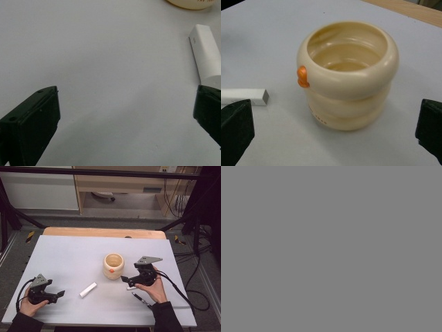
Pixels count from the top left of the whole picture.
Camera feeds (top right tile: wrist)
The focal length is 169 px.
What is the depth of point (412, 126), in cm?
20.8
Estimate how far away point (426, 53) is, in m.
0.281
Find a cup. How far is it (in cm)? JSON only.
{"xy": [348, 73], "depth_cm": 14.2}
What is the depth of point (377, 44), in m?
0.182
